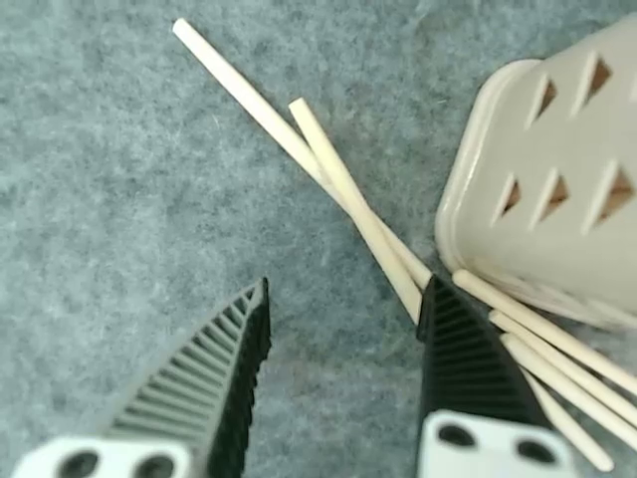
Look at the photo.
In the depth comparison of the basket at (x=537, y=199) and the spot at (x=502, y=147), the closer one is the basket at (x=537, y=199).
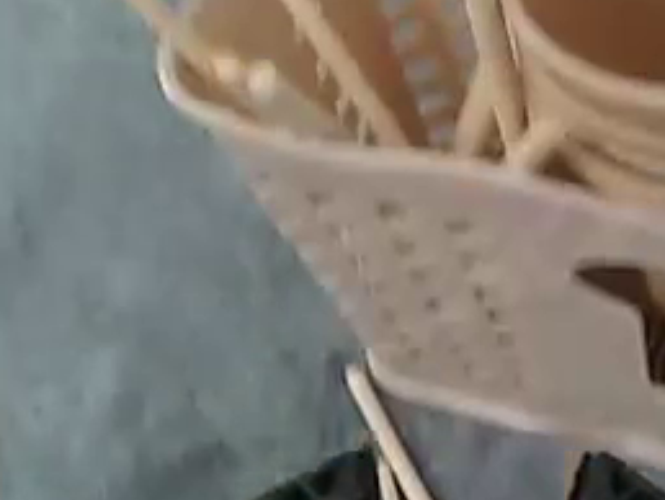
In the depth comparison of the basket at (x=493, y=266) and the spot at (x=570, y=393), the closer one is the basket at (x=493, y=266).
